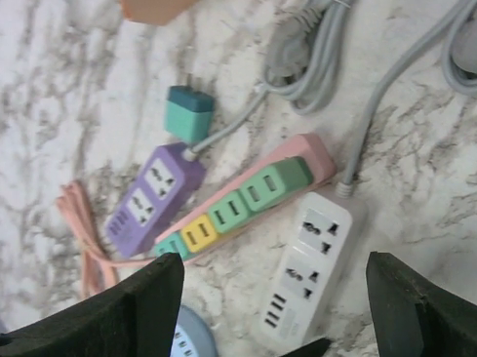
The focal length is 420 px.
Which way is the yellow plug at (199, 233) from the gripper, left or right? left
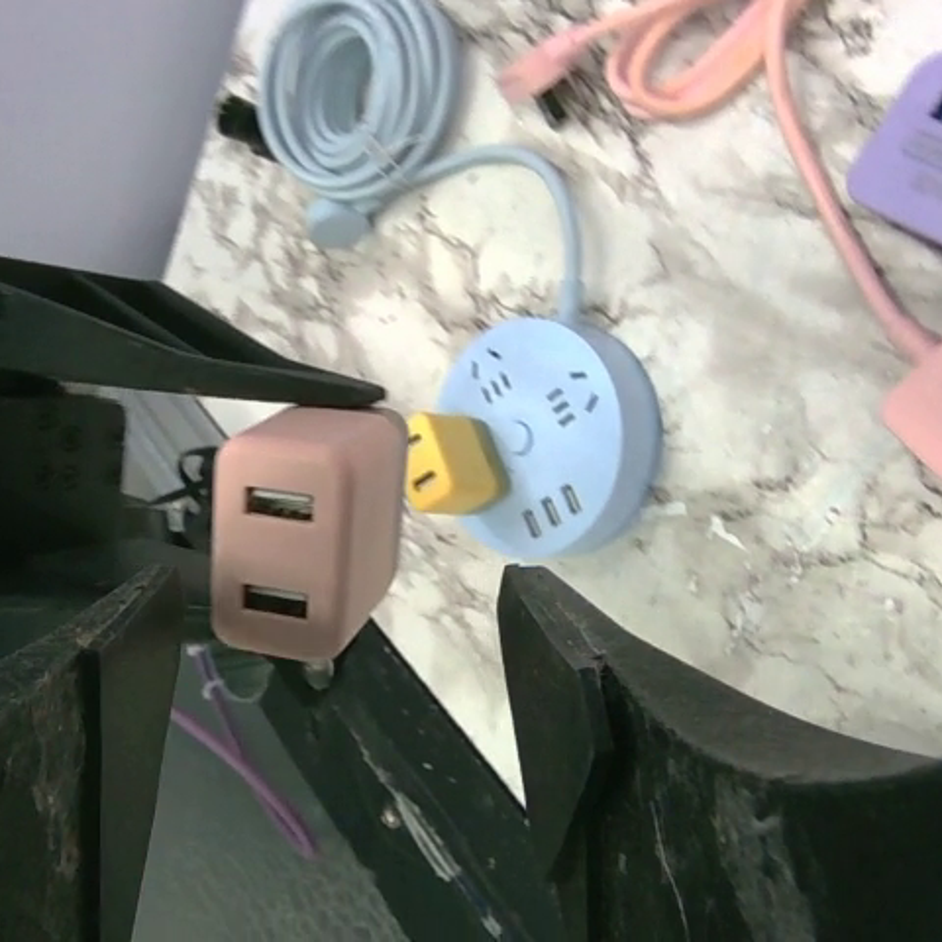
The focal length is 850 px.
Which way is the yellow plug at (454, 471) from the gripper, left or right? right
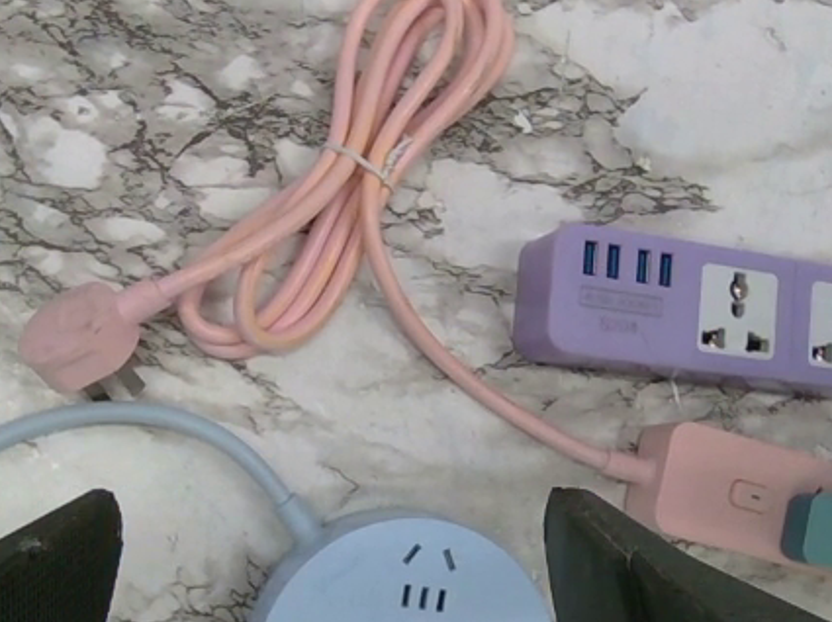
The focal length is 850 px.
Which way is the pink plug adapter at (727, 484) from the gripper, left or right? right
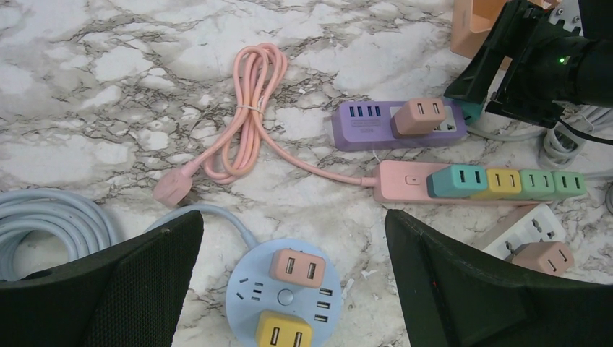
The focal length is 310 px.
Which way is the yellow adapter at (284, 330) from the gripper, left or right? left
